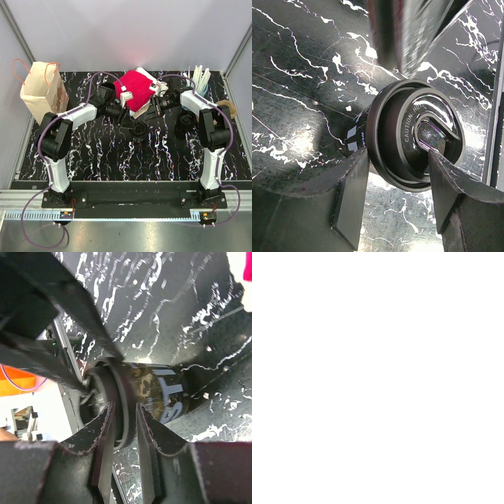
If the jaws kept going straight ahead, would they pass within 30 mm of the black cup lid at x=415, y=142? yes
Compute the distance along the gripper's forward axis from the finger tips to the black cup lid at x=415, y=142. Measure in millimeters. about 5 mm
